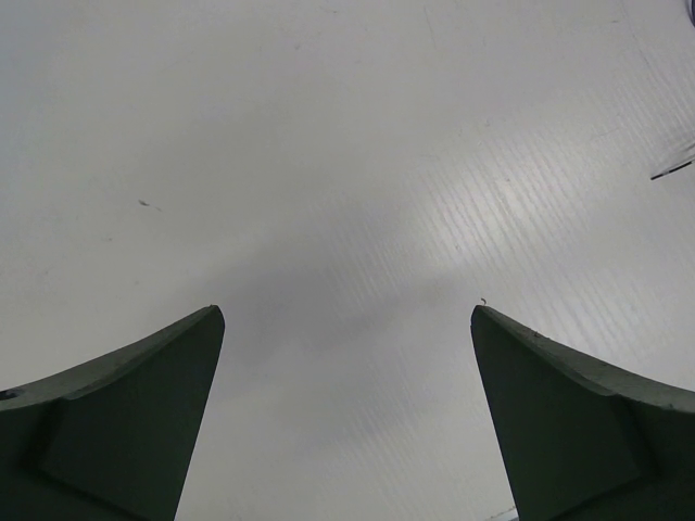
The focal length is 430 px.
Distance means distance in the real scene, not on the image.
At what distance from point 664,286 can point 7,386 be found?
1.365ft

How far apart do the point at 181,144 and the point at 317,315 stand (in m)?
0.13

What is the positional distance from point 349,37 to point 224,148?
98 millimetres

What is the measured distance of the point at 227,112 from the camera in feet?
0.84

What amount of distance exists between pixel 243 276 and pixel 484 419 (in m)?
0.17

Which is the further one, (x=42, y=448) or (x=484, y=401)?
(x=484, y=401)

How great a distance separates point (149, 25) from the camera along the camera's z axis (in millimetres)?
259

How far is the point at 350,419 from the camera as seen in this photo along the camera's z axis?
25.9cm

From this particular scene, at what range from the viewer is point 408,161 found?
24.6 centimetres

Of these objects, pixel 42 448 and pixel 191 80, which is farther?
pixel 191 80

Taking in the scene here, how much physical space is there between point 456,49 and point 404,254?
120 mm

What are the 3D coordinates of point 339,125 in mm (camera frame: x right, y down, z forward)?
(-6, -83, 249)

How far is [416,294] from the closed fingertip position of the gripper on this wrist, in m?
0.11

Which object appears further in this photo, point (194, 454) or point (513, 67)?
point (194, 454)

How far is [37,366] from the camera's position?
281 millimetres

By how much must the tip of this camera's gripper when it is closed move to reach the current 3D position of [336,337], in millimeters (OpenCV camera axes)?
(-7, 25, 108)

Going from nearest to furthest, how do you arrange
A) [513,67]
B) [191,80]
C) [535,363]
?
[535,363]
[513,67]
[191,80]

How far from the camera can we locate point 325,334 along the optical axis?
25.8 cm

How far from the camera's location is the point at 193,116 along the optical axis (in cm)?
25.9

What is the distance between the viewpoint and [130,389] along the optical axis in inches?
3.52

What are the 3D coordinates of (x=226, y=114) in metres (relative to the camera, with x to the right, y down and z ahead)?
(-0.075, -0.092, 0.256)

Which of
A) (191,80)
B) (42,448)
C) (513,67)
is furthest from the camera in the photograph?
(191,80)

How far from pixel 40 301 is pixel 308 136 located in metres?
0.21

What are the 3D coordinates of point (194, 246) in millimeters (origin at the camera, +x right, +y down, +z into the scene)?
(-96, -13, 264)

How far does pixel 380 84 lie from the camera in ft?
0.81

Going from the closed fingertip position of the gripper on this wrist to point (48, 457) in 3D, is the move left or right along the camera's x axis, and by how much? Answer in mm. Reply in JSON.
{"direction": "left", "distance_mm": 45}

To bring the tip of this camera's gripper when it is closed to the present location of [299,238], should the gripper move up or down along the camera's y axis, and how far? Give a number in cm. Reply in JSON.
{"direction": "up", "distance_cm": 3.4}
